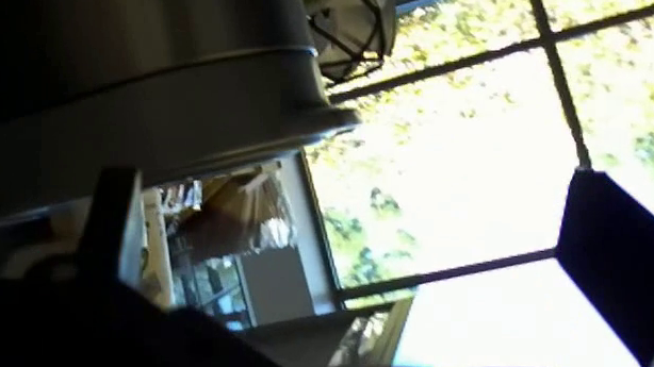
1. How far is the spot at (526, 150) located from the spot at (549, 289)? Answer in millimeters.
595 millimeters
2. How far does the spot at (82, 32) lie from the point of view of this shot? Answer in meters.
0.256 meters
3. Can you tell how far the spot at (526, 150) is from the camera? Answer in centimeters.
350.0 centimeters
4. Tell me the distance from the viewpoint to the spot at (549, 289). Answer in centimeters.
354.7 centimeters
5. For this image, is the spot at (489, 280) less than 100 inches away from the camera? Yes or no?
no
